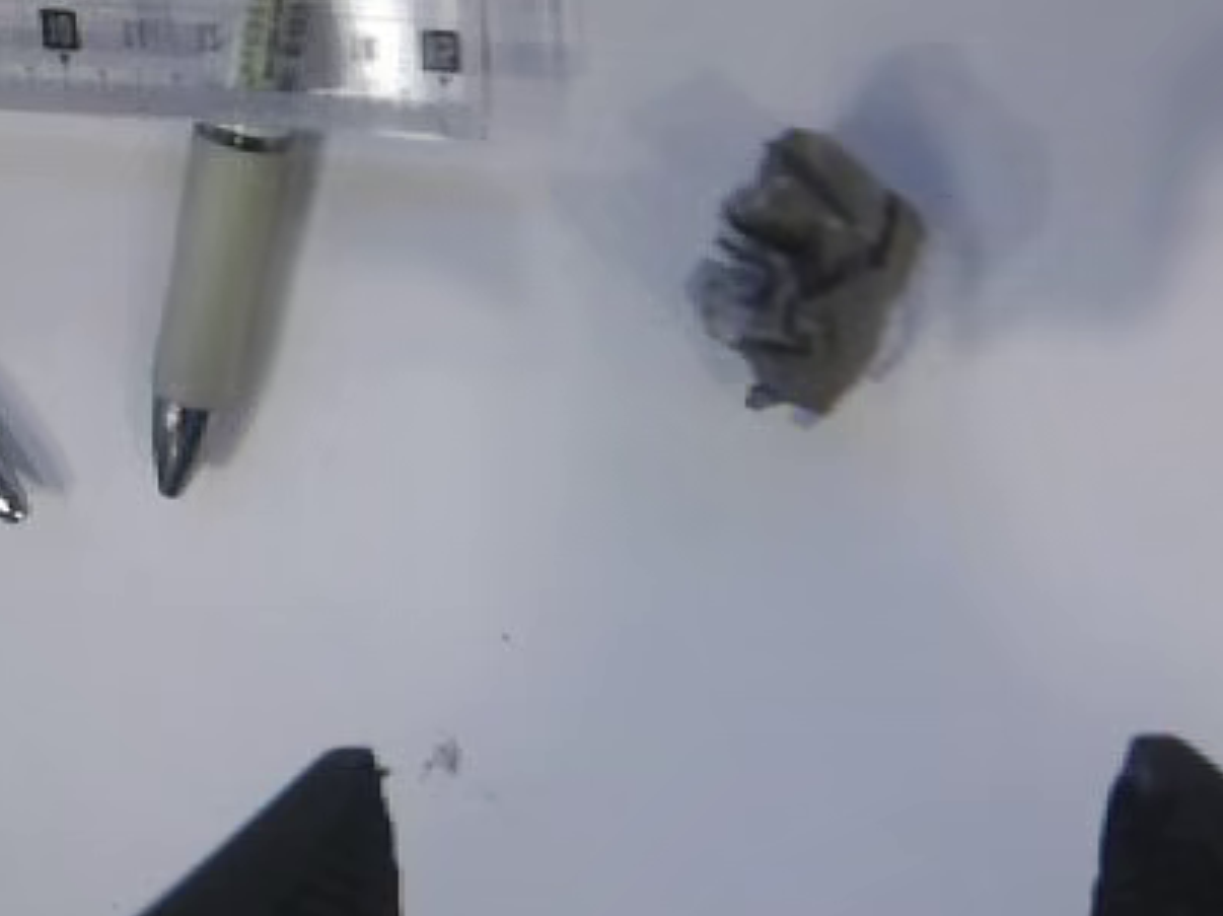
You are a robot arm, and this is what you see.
[request] Do you know how wide the paper is? Reply in plain English.
[reply] I'd say 24 mm.
[request] Estimate the camera's range to the paper. Reply in plain English.
[reply] 170 mm from the camera.
